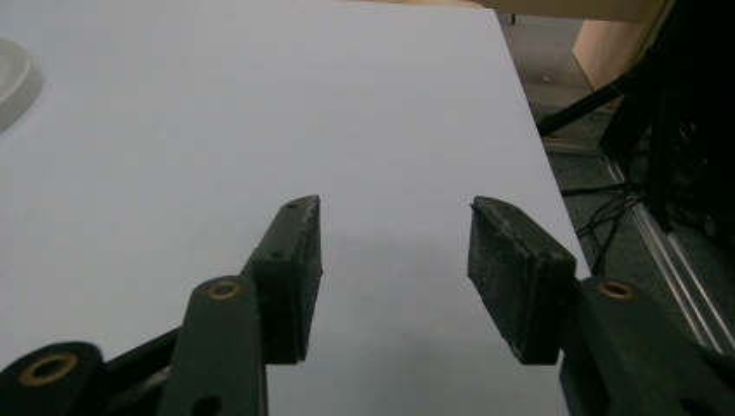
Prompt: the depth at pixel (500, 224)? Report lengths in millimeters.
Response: 86 millimeters

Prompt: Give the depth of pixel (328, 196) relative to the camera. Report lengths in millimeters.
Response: 179 millimeters

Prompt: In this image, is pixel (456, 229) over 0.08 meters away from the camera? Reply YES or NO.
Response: YES

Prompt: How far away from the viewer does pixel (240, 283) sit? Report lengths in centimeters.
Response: 6.9 centimeters

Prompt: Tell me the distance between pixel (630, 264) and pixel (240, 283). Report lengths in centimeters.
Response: 119.1 centimeters

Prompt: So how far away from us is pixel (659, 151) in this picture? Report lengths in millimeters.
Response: 1089 millimeters

